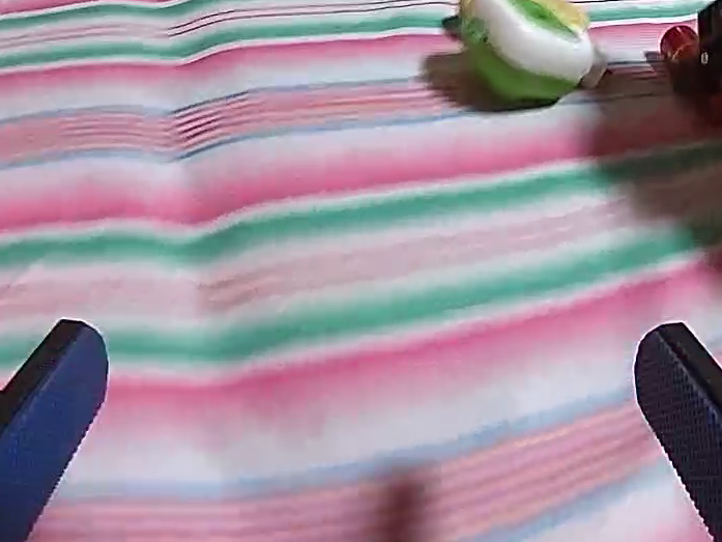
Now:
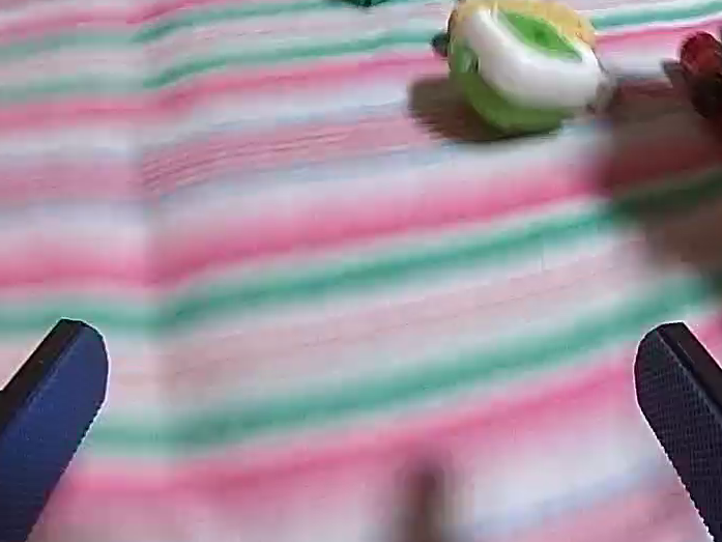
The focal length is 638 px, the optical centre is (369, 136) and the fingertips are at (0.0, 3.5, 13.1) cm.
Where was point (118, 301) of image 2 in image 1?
[154, 235]
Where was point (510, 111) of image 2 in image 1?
[516, 80]
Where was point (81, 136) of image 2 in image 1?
[115, 94]
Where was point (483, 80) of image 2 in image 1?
[492, 50]
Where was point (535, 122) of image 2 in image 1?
[537, 94]
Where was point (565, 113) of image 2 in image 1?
[564, 86]
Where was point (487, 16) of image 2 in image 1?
out of view
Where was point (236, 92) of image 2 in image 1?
[264, 61]
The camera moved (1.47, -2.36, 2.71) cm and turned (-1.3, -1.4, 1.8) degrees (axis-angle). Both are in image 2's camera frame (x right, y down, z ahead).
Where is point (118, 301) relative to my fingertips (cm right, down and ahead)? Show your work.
Match in image 1: (154, 235)
Lens distortion: too large to triangulate
Estimated depth ≈ 20.8 cm
Right of the camera ≈ -8.9 cm
Down from the camera ≈ 5.8 cm
Offset = (right, down, depth) − fingertips = (-8.9, 5.8, 20.8) − (0.0, 3.5, 13.1) = (-8.9, 2.3, 7.7) cm
Between the fingers? no
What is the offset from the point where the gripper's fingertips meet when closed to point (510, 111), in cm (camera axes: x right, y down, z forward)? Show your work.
Match in image 1: (516, 80)
Lens distortion: small
With the camera's turn undone = (516, 80) rotated by (1.3, 1.4, -1.8) degrees = (531, 60)
Shift in y = 60 − 111 = -51 px
Pixels from centre = 60 − 136 = -76 px
Depth = (focal length × move down − pixels from centre × move ahead) ÷ shift = (638 × (-2.36) − (-76) × 2.71) ÷ (-51) = (-1505.68 − (-205.96)) ÷ (-51) = -1299.72 ÷ (-51) = 25.5 cm
Right of the camera = (x − centre x) × depth ÷ focal length = (510 − 369) × 25.5 ÷ 638 = 5.6 cm
Down from the camera = (y − centre y) × depth ÷ focal length = (111 − 136) × 25.5 ÷ 638 = -1.0 cm
Offset = (right, down, depth) − fingertips = (5.6, -1.0, 25.5) − (0.0, 3.5, 13.1) = (5.6, -4.5, 12.4) cm
Between the fingers? no
